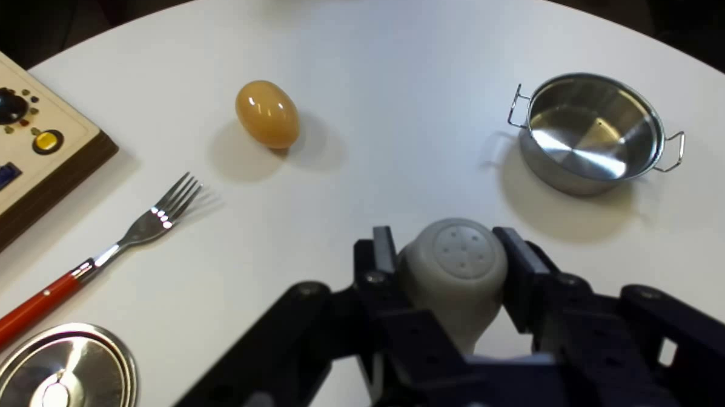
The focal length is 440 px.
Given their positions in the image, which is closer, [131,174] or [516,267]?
[516,267]

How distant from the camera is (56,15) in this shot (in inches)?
48.68

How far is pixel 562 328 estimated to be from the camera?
0.333ft

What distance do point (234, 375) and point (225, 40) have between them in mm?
396

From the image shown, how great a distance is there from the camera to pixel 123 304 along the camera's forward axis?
0.311m

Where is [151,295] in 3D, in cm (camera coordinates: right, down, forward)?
(-15.0, 6.5, 31.3)

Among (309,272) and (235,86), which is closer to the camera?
(309,272)

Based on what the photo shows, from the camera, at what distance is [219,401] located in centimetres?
8.3

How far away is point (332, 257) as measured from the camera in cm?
32.8

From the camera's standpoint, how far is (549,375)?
0.309 feet

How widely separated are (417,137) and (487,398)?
0.313 meters

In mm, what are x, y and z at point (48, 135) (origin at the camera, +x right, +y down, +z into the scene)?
(-236, -51, 333)

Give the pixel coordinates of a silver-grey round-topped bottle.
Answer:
(456,283)

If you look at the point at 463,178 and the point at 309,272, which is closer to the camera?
the point at 309,272

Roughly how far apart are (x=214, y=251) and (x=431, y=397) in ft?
0.918

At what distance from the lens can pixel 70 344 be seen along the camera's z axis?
29.4 cm

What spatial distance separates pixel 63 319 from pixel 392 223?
0.241 meters

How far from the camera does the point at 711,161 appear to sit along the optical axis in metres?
0.369
